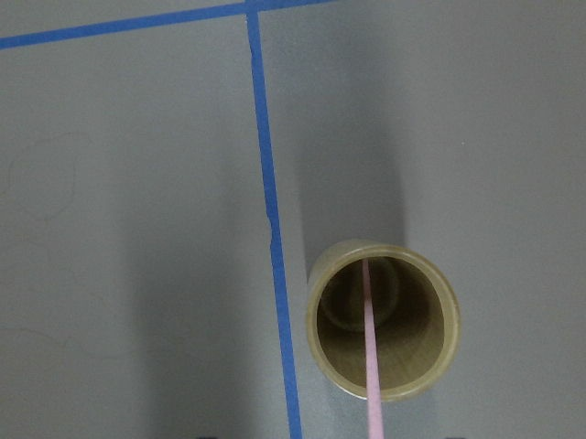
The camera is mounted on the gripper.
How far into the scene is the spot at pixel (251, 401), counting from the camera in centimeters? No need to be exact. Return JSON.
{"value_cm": 35}
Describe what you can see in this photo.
A tan, open-topped cylindrical cup is seen from above on a plain grey surface marked with blue lines. A thin pink stick reaches from the bottom edge of the photo to the cup, with its tip over the opening. Small dark bits show along the bottom edge of the view.
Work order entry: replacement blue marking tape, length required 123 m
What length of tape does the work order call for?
The work order calls for 123 m of tape.
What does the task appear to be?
Putting a stick into a cup, or taking it out
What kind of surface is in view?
It is a flat, plain grey surface with blue lines that look like tape.
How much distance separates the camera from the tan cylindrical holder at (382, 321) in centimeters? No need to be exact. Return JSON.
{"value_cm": 34}
